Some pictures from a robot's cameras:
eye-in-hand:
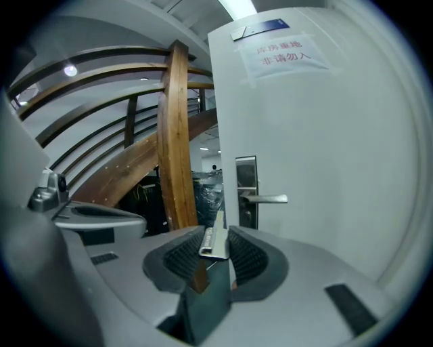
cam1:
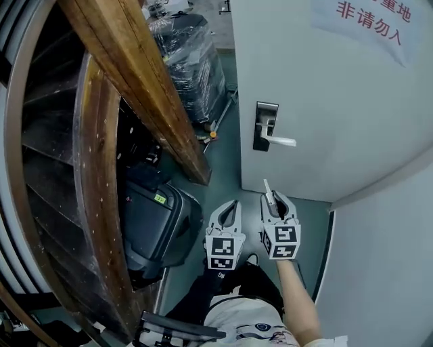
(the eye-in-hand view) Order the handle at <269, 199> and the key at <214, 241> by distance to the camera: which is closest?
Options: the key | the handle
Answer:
the key
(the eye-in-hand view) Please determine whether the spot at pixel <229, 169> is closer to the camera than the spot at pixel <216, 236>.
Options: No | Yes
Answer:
No
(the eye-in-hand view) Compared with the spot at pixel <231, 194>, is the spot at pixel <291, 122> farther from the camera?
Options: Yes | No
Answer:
No
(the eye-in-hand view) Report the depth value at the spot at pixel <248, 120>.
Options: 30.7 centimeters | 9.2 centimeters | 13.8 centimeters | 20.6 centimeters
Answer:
30.7 centimeters
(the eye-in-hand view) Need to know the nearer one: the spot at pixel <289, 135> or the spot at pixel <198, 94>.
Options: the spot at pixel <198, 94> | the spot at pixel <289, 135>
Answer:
the spot at pixel <289, 135>
